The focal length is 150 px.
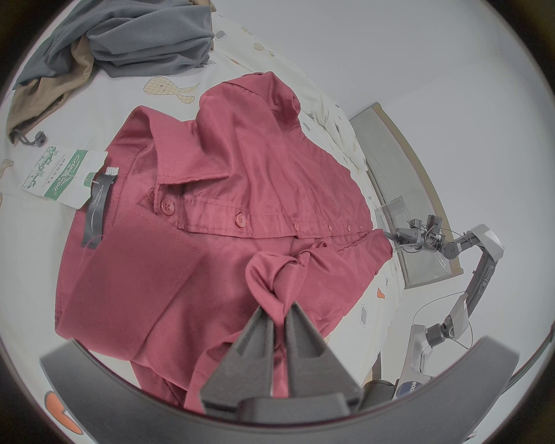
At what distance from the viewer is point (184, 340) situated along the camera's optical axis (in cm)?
6.2

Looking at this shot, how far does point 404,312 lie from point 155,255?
2.614ft

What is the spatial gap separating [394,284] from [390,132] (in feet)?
3.702

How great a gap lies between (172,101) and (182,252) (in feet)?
0.633

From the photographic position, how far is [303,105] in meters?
0.474

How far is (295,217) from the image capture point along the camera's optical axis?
190mm

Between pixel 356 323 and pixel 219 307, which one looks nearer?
pixel 219 307

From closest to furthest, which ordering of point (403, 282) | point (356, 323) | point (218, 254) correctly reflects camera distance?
point (218, 254) < point (356, 323) < point (403, 282)

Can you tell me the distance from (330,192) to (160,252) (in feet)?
0.945

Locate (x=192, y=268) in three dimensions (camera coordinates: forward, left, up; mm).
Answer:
(80, 50, -27)

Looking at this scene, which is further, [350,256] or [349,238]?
[349,238]

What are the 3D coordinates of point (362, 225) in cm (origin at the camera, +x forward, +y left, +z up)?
(40.4, -24.9, -1.0)

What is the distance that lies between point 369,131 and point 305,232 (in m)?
1.384

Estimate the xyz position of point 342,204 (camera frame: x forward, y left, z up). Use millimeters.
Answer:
(338, -153, 43)

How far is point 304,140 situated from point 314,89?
359 millimetres

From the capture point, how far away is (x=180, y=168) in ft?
0.265

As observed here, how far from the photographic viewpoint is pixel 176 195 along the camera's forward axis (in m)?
0.089

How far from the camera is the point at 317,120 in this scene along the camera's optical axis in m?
0.545

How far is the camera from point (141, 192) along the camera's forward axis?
6.9cm

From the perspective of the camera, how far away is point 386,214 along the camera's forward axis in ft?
1.826

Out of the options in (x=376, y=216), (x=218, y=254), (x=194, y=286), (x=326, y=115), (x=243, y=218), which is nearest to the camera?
(x=194, y=286)

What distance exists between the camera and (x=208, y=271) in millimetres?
92

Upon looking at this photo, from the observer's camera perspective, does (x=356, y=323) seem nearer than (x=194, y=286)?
No
